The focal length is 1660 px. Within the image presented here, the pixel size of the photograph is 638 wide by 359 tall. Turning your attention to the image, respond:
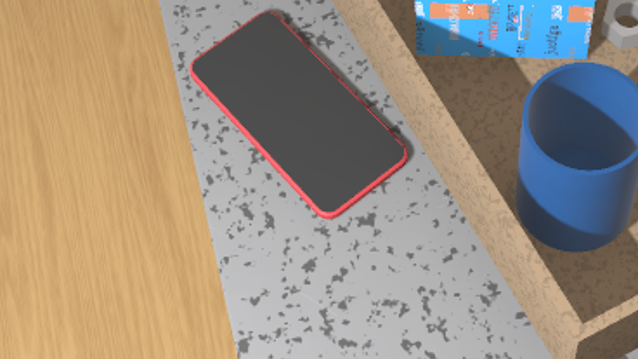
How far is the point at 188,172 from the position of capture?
78.80 inches

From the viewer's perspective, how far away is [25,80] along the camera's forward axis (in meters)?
2.073

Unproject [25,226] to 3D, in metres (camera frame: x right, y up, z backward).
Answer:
(-0.344, -0.054, -1.984)

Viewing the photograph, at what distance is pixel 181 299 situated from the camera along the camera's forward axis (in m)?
1.929

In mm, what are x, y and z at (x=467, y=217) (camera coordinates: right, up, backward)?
(97, -25, -1092)

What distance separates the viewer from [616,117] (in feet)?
3.435

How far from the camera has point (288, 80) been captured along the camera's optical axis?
1.141 metres

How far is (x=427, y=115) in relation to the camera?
1066 mm

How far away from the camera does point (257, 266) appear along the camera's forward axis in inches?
42.90

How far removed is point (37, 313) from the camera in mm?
1933

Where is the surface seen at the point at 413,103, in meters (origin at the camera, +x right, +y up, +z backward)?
(0.062, 0.050, -1.087)

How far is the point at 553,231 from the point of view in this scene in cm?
105.6
